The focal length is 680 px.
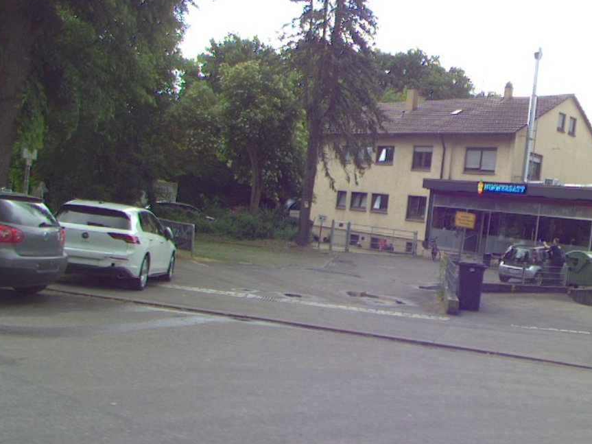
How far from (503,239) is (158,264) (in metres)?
22.1

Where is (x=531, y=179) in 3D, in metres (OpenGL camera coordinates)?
(12.18, 2.19, -33.62)

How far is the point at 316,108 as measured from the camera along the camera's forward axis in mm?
30118

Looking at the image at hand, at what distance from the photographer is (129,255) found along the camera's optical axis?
12.2 meters

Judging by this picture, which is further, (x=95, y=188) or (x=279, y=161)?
(x=279, y=161)

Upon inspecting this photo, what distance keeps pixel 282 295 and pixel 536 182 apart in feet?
69.4

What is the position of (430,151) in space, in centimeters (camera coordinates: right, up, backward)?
(753, 381, -3737)

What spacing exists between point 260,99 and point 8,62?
47.5 ft

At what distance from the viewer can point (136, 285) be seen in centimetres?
1247

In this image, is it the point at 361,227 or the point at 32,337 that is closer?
the point at 32,337

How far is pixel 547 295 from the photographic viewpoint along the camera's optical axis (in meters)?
21.0

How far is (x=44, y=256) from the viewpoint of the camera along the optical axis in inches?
405

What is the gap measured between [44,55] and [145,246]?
995 cm

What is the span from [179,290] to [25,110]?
312 inches

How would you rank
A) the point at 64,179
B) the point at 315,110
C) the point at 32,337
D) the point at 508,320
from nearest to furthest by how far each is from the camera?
the point at 32,337 < the point at 508,320 < the point at 315,110 < the point at 64,179

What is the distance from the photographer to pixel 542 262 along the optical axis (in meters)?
23.9

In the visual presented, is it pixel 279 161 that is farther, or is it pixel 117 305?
pixel 279 161

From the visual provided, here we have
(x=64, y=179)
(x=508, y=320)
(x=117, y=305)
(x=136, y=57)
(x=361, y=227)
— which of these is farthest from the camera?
(x=361, y=227)

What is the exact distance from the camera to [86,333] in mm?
8327

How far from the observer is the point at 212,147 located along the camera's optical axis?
31.6 meters

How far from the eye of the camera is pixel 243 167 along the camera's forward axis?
35859mm

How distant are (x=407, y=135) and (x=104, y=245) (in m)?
28.5

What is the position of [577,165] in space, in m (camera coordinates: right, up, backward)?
(15.81, 3.17, -36.29)
